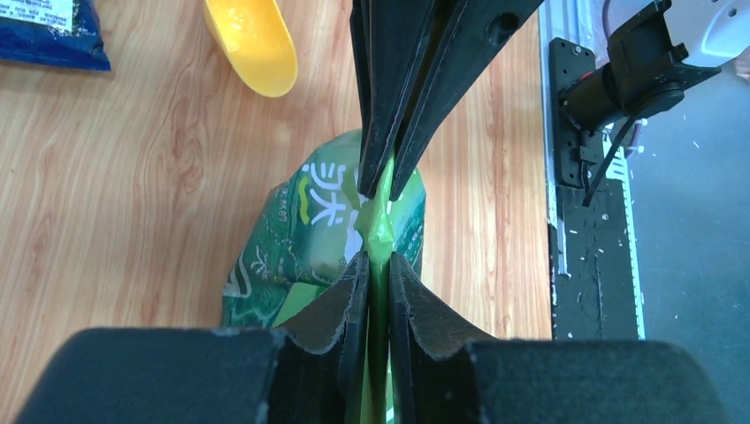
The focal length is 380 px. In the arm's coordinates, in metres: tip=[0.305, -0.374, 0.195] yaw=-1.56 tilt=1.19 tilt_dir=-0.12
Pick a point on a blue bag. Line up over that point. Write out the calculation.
Blue bag: pixel (50, 35)
Going straight down, the gripper lands at: (311, 294)
Offset right in the image ≈ -0.188 m
Offset up in the image ≈ 0.155 m
Image right, in the arm's axes = (cos(yaw), sin(yaw)) = (cos(-1.56), sin(-1.56)) = (0.011, -1.000)
Image up, in the arm's axes = (-sin(yaw), cos(yaw)) = (1.000, 0.011)
Move = offset right × image right + offset up × image up = -0.188 × (0.011, -1.000) + 0.155 × (1.000, 0.011) = (0.153, 0.190) m
Target = tip + move = (0.305, -0.374) + (0.153, 0.190) = (0.458, -0.184) m
Length of the move = √(0.153² + 0.190²) = 0.244 m
Lined up before the move (within 0.02 m)? 0.244 ≥ 0.02, so no
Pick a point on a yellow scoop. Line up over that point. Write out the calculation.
Yellow scoop: pixel (246, 24)
Going straight down, the gripper lands at: (311, 294)
Offset right in the image ≈ -0.075 m
Offset up in the image ≈ 0.228 m
Image right, in the arm's axes = (cos(yaw), sin(yaw)) = (cos(-1.56), sin(-1.56)) = (0.011, -1.000)
Image up, in the arm's axes = (-sin(yaw), cos(yaw)) = (1.000, 0.011)
Move = offset right × image right + offset up × image up = -0.075 × (0.011, -1.000) + 0.228 × (1.000, 0.011) = (0.227, 0.078) m
Target = tip + move = (0.305, -0.374) + (0.227, 0.078) = (0.532, -0.296) m
Length of the move = √(0.227² + 0.078²) = 0.240 m
Lined up before the move (within 0.02 m)? 0.240 ≥ 0.02, so no
